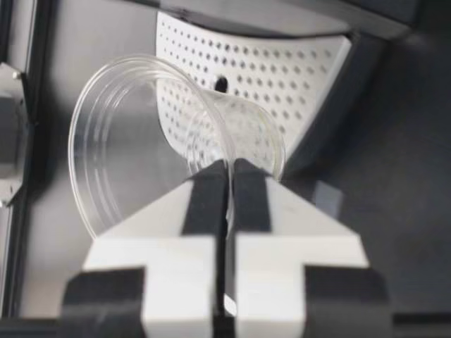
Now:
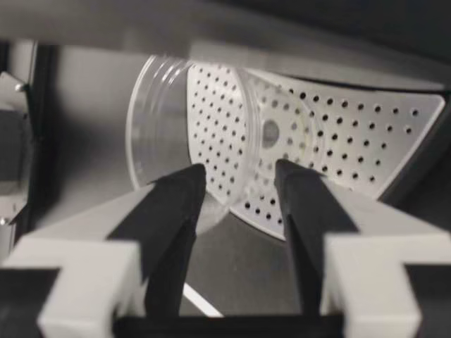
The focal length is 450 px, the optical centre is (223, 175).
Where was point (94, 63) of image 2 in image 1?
[82, 49]
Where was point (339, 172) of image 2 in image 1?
[275, 115]
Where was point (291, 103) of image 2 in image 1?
[236, 58]
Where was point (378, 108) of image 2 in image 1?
[303, 54]
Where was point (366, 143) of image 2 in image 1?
[295, 86]
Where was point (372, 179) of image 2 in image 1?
[300, 116]
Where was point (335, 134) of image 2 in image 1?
[272, 82]
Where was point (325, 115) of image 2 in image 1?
[264, 67]
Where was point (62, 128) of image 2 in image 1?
[55, 113]
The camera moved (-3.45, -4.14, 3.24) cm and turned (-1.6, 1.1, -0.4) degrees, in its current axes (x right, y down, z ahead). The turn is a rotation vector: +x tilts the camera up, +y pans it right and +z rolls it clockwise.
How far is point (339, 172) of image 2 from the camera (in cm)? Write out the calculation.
Same point in image 1: (275, 115)
Lens distortion: small
Without the rotation = (275, 115) rotated by (1.6, -1.1, 0.4) degrees = (267, 103)
Disparity in x = 267 - 339 = -72 px
Pixels from centre = 267 - 223 = 44 px
Depth = (focal length * move right - pixels from centre * move ahead) / disparity = (450 * (-3.45) - 44 * 3.24) / (-72) = (-1552.5 - 142.56) / (-72) = -1695.06 / (-72) = 23.5 cm
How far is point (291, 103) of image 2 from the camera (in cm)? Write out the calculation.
Same point in image 1: (236, 58)
Lens distortion: small
Without the rotation = (236, 58) rotated by (1.6, -1.1, 0.4) degrees = (228, 45)
Disparity in x = 228 - 291 = -63 px
Pixels from centre = 228 - 223 = 5 px
Depth = (focal length * move right - pixels from centre * move ahead) / disparity = (450 * (-3.45) - 5 * 3.24) / (-63) = (-1552.5 - 16.2) / (-63) = -1568.7 / (-63) = 24.9 cm
